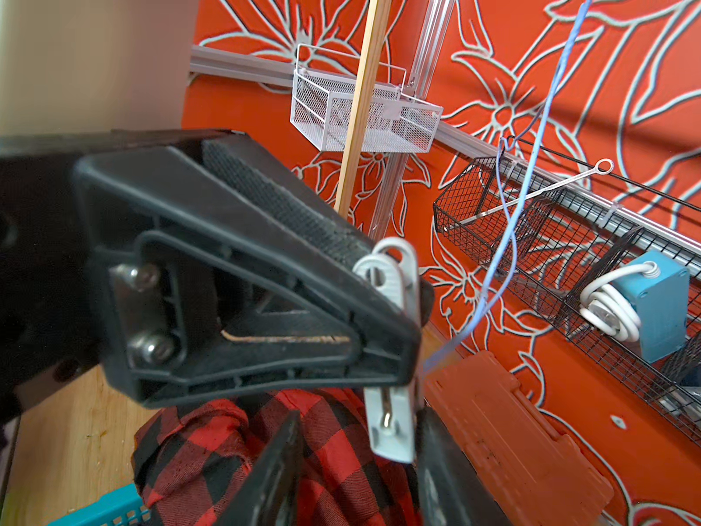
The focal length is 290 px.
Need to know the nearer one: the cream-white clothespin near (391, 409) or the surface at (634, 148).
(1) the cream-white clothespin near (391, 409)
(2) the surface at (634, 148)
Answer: (1) the cream-white clothespin near (391, 409)
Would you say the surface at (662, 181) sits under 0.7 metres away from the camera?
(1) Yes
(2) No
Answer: (1) Yes
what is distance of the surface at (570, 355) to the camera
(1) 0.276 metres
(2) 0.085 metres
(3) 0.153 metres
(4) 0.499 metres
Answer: (4) 0.499 metres
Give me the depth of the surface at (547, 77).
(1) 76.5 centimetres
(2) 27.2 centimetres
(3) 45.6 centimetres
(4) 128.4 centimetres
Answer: (3) 45.6 centimetres
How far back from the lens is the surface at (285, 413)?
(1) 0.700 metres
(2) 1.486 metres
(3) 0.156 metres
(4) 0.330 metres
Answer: (4) 0.330 metres
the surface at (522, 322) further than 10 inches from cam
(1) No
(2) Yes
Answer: (2) Yes
